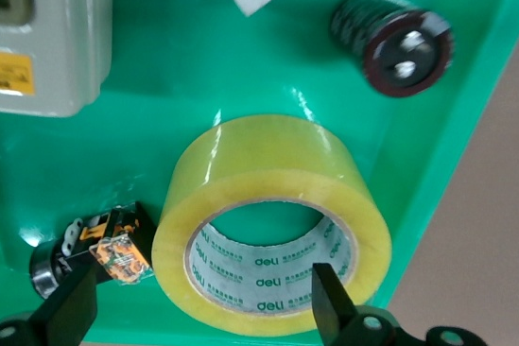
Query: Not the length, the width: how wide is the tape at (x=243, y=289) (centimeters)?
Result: My estimate is 10.5 cm.
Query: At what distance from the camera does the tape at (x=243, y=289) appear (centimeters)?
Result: It's 20.1 cm away.
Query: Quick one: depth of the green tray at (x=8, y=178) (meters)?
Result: Its depth is about 0.206 m.
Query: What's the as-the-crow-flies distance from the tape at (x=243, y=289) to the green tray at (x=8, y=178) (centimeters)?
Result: The distance is about 14.6 cm.
